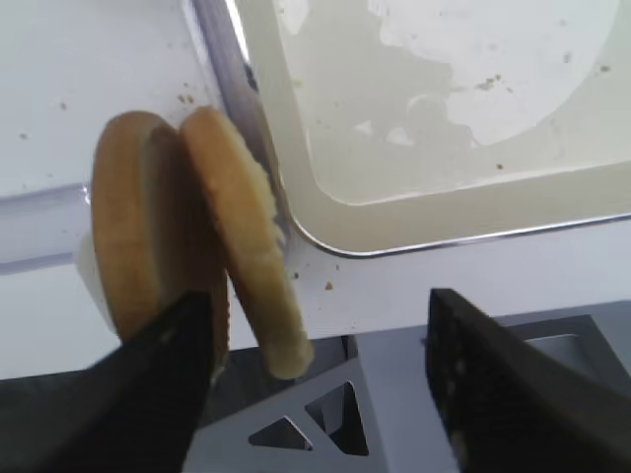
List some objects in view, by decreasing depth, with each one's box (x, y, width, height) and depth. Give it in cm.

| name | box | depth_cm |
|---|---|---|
| white plastic tray | [238, 0, 393, 255] | 18.4 |
| bread slice | [180, 107, 133, 271] | 12.1 |
| bread slice | [92, 111, 137, 259] | 11.8 |

